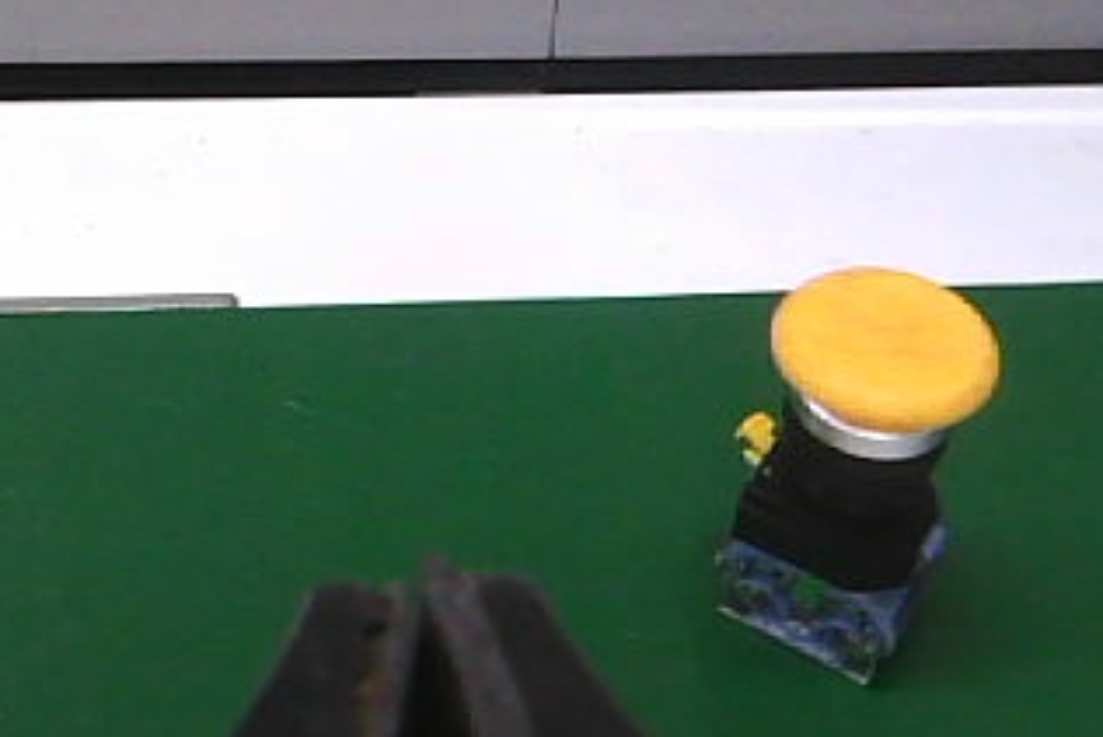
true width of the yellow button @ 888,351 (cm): 3.8
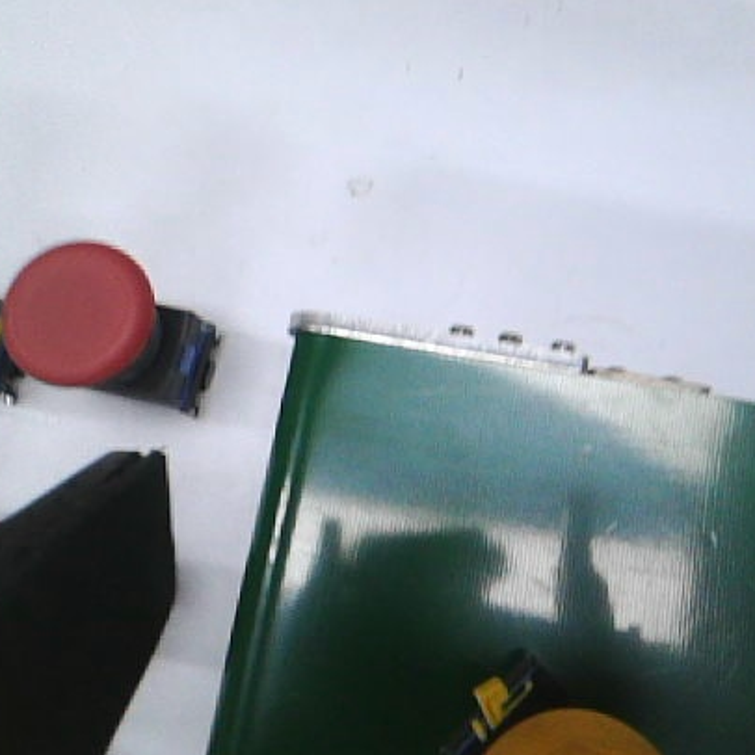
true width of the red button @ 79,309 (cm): 3.7
